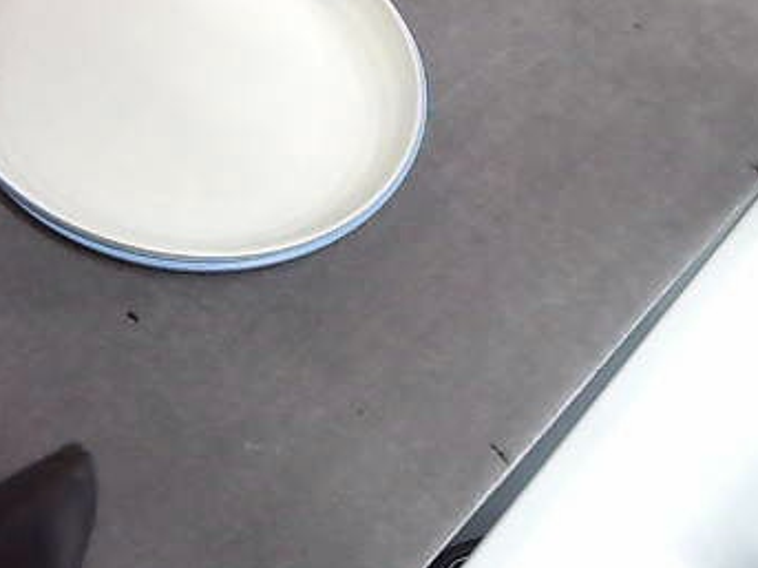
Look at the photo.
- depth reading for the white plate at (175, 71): 18.2 inches.
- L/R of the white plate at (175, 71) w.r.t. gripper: Left.
